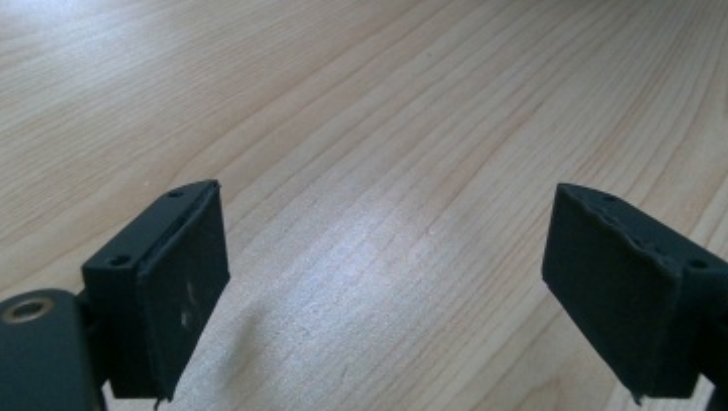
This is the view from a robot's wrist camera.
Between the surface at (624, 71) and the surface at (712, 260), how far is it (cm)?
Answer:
About 14.2cm apart.
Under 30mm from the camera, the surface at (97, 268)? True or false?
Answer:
False
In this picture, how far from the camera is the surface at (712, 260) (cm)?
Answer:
The surface at (712, 260) sits about 7.0cm away.
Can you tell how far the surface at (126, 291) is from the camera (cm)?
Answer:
Approximately 6.6cm.
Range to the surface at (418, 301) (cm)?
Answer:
Maybe 12.5cm.
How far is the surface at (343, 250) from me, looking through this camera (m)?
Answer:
It's about 0.132m away.
